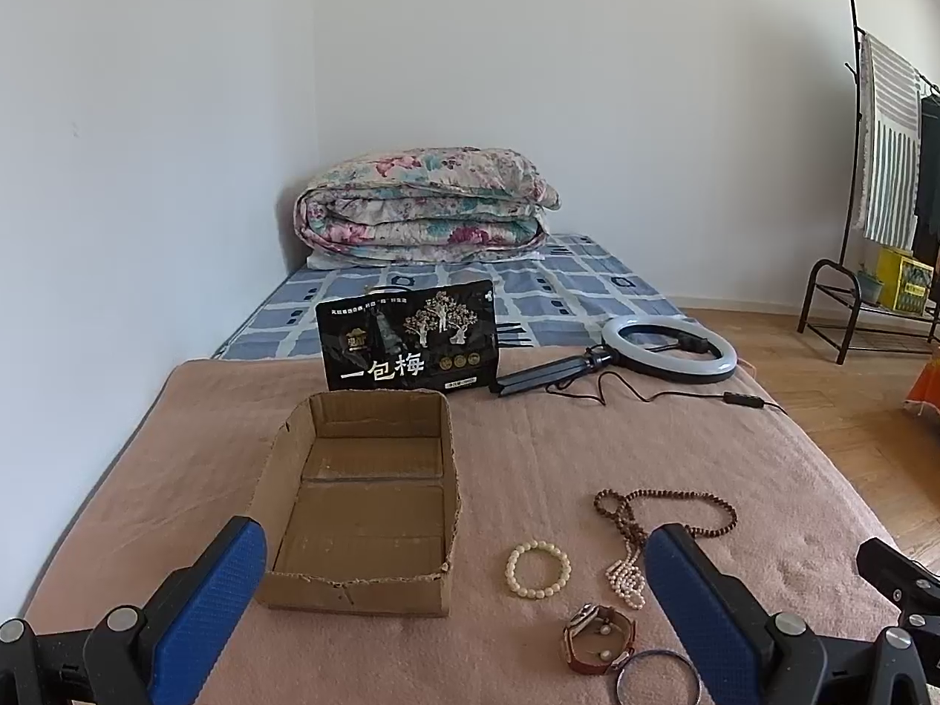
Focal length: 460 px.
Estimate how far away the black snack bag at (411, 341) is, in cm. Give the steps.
Actual span ≈ 23.3 cm
Endpoints: (322, 352), (495, 332)
Span in the image = √((495 − 322)² + (352 − 332)²) = 174 px
Depth = focal length × actual span ÷ span in the image = 460 × 23.3 ÷ 174 = 61.6 cm
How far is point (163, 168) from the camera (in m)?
0.586
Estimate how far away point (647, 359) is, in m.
0.669
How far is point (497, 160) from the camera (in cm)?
113.6
